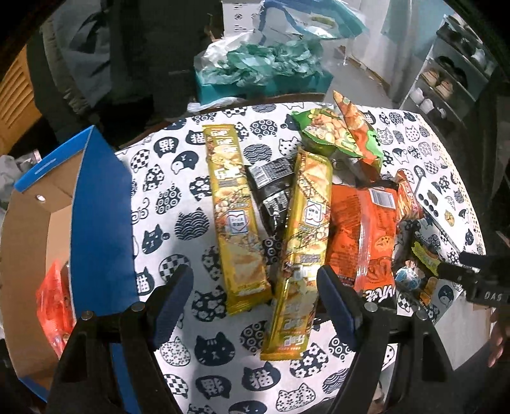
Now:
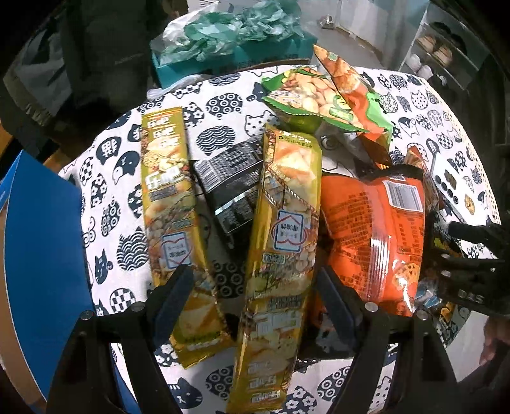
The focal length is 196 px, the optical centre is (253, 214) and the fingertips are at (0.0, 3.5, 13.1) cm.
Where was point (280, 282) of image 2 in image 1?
[308, 244]
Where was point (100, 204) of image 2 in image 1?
[156, 189]
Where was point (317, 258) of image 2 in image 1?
[328, 233]
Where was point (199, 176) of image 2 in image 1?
[252, 176]
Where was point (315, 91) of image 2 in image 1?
[333, 129]
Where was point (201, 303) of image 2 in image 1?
[252, 259]
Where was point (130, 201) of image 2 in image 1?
[192, 188]
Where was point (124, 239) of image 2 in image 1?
[183, 215]
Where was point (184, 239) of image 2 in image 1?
[243, 215]
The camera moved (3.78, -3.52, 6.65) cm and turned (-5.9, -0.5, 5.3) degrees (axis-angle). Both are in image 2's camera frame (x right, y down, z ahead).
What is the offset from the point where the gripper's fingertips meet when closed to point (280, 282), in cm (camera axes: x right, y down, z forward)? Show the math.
In image 1: (308, 244)
Lens distortion: small
Without the rotation = (308, 244) rotated by (5.9, 0.5, -5.3) degrees = (311, 218)
Disparity in y = 218 - 282 = -64 px
Pixels from centre = 218 - 214 = 4 px
Depth = (focal length * move down - pixels from centre * move ahead) / disparity = (196 * (-3.52) - 4 * 6.65) / (-64) = (-689.92 - 26.6) / (-64) = -716.52 / (-64) = 11.2 cm
Right of the camera ~ 1.6 cm
Down from the camera ~ 4.1 cm
From the fingertips = (right, down, depth) - fingertips = (1.6, 4.1, 11.2) - (0.0, 3.5, 13.1) = (1.6, 0.6, -1.9) cm
Between the fingers? yes
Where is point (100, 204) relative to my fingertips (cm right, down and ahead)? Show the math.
In image 1: (156, 189)
Lens distortion: too large to triangulate
Estimated depth ~ 16.4 cm
Right of the camera ~ -16.5 cm
Down from the camera ~ -1.1 cm
From the fingertips = (right, down, depth) - fingertips = (-16.5, -1.1, 16.4) - (0.0, 3.5, 13.1) = (-16.5, -4.6, 3.3) cm
Between the fingers? no
